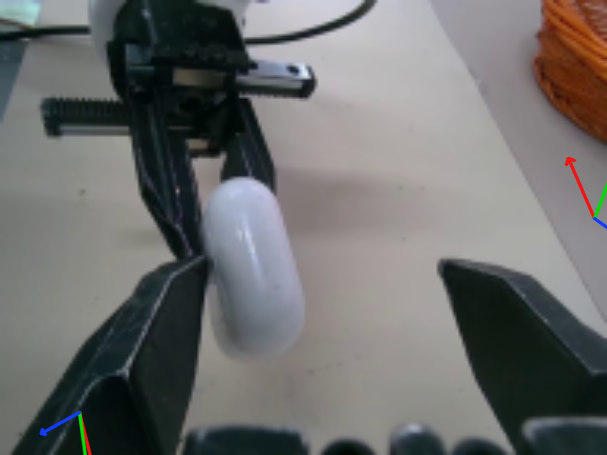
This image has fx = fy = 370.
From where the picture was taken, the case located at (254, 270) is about 9.4 centimeters away.
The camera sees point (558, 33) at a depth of 33.1 centimeters.
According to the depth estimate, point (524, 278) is 7.5 centimeters from the camera.
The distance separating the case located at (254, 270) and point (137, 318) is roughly 3.4 centimeters.
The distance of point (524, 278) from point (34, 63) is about 29.9 centimeters.
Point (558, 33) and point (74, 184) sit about 40.7 centimeters from each other.
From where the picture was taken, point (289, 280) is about 9.7 centimeters away.
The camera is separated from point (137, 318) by 6.5 centimeters.
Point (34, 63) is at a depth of 23.9 centimeters.
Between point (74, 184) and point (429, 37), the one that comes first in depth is point (74, 184).
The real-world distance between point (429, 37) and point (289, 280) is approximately 38.2 centimeters.
